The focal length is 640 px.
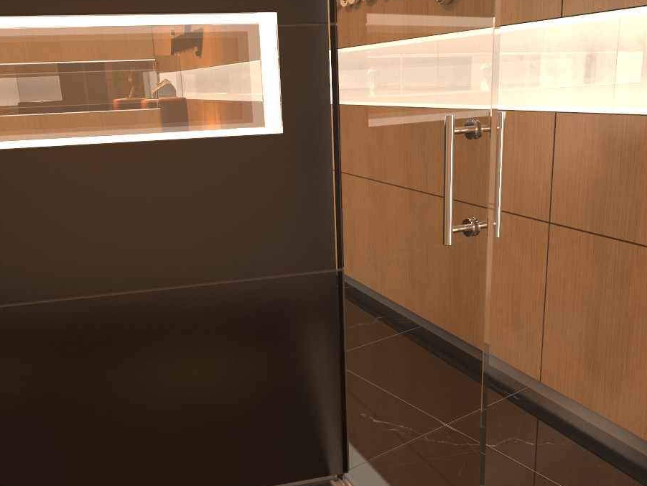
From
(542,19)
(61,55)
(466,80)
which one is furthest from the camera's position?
(542,19)

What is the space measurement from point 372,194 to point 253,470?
1234mm

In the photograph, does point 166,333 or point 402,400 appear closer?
point 402,400

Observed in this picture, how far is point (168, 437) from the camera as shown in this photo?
7.86 feet

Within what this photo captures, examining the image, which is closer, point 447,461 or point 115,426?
point 447,461

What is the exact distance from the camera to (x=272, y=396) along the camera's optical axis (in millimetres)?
2462

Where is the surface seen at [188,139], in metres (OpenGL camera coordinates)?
(-0.46, 0.35, -2.17)

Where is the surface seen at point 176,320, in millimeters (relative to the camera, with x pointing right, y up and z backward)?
(-534, -280, -2299)

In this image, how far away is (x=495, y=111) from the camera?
1491mm

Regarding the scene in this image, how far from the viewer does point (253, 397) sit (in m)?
2.44

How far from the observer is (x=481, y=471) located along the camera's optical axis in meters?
1.72

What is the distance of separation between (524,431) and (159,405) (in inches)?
67.2

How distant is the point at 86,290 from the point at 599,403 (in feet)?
7.43

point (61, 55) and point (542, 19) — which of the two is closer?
point (61, 55)

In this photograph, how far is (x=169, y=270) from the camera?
225cm

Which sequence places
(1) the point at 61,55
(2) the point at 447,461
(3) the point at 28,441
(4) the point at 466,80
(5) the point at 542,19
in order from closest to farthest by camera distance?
1. (4) the point at 466,80
2. (2) the point at 447,461
3. (1) the point at 61,55
4. (3) the point at 28,441
5. (5) the point at 542,19

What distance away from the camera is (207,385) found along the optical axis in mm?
2386

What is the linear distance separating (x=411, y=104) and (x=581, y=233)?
1.46 meters

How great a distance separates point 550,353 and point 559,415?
0.99ft

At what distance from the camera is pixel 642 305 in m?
2.62

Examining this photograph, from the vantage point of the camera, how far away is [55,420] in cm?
228

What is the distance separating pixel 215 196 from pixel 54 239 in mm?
554

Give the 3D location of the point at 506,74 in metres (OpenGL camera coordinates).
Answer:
(0.91, 0.83, -3.18)
